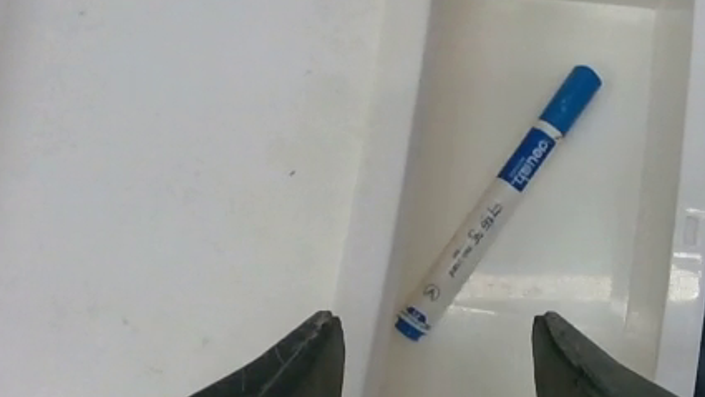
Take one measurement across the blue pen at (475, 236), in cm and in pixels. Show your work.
Physical size ≈ 14.7 cm
Edges: (406, 334), (592, 71)
Size in the image = √((592 − 406)² + (334 − 71)²) = 322 px
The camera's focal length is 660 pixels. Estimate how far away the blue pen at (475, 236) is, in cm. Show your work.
Distance = focal length × physical size / size in the image = 660 × 14.7 / 322 = 30.1 cm
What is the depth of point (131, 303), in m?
0.234
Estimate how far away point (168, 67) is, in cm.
24.4
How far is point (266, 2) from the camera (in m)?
0.242
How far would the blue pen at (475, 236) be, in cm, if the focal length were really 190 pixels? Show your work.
Distance = focal length × physical size / size in the image = 190 × 14.7 / 322 = 8.7 cm
